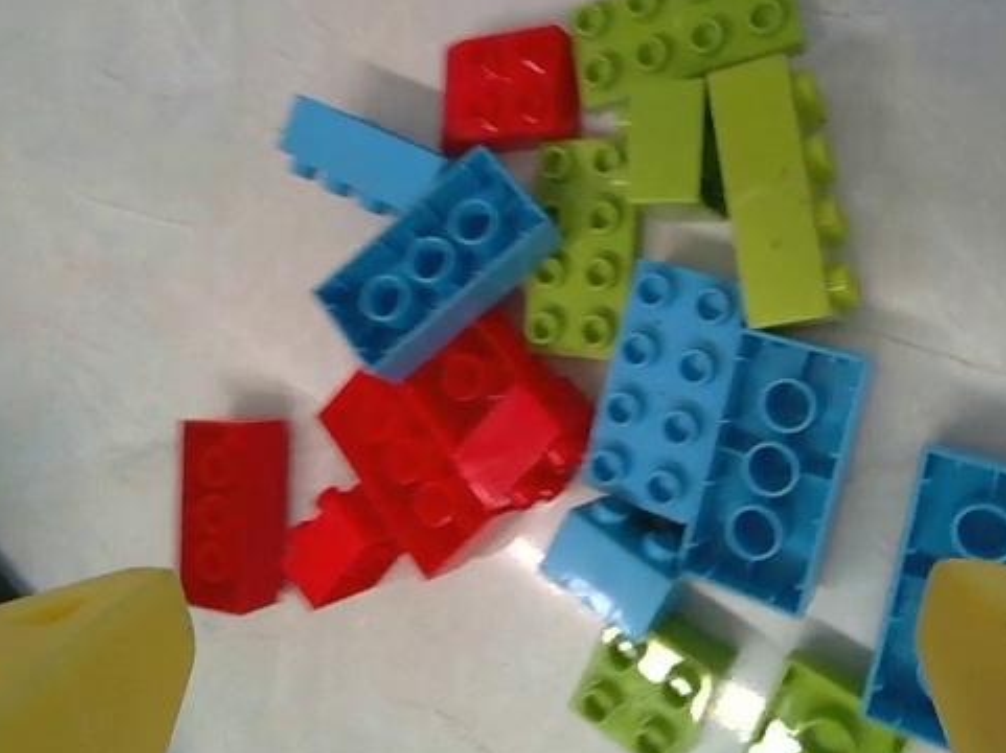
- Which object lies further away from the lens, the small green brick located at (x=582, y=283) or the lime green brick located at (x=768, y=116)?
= small green brick
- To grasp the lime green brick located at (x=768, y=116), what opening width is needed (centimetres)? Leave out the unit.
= 2.6
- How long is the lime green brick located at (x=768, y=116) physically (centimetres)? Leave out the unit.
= 6.4
